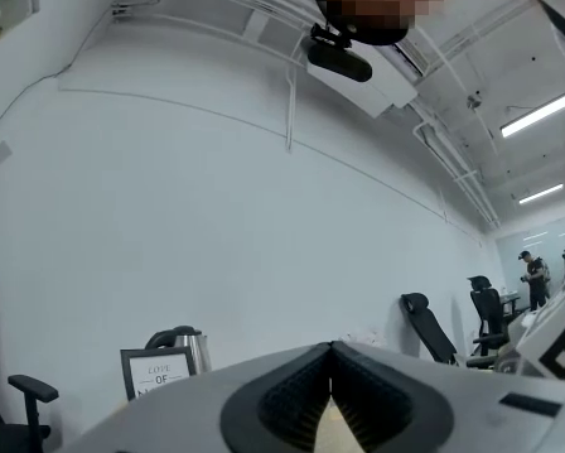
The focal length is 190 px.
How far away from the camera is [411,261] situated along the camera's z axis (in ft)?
4.738

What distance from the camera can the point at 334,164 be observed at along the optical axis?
1.462 m

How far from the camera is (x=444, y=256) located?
5.833 feet

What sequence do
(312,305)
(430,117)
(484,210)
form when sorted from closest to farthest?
(312,305) < (430,117) < (484,210)

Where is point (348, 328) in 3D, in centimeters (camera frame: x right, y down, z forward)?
(37.3, 60.0, 96.2)

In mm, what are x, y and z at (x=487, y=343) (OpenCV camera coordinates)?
(1526, 872, 745)

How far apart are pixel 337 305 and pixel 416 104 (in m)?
2.185

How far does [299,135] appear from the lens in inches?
56.07

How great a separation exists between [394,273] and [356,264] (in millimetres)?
422

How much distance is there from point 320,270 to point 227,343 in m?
0.614

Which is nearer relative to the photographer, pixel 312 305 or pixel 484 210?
pixel 312 305

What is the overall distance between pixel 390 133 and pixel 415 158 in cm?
59.0

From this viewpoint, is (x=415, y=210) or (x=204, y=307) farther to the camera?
(x=415, y=210)

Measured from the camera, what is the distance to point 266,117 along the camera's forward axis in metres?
1.353

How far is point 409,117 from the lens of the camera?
90.71 inches

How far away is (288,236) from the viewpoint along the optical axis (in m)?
1.048

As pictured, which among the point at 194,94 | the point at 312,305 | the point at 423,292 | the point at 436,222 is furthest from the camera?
the point at 436,222

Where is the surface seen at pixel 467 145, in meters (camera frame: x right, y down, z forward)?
(3.366, -1.699, 2.462)

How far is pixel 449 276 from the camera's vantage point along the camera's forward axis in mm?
1685

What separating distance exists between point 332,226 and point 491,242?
5.503 m

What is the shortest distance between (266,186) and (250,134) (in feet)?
1.332

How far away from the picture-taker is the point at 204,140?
107.3 cm

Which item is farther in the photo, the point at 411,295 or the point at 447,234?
the point at 447,234
